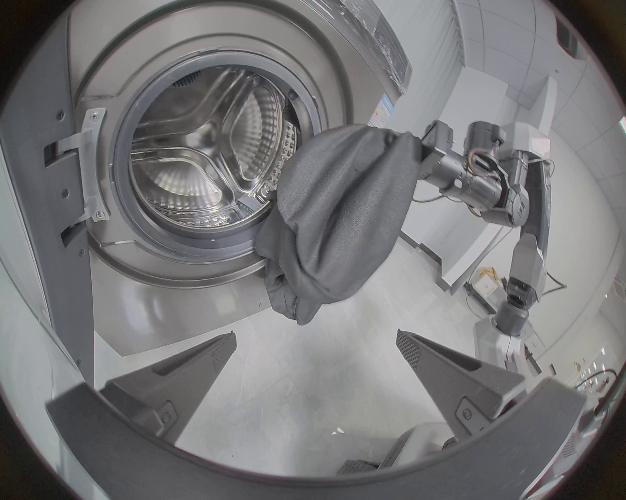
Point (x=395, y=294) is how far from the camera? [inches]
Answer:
40.9 inches
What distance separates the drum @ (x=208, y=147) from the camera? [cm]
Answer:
37.0 centimetres
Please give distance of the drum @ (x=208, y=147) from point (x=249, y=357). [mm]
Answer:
601 millimetres
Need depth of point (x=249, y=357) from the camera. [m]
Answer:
0.424 metres
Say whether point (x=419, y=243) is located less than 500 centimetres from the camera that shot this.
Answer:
yes
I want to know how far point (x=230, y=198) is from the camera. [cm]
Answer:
52.2 centimetres
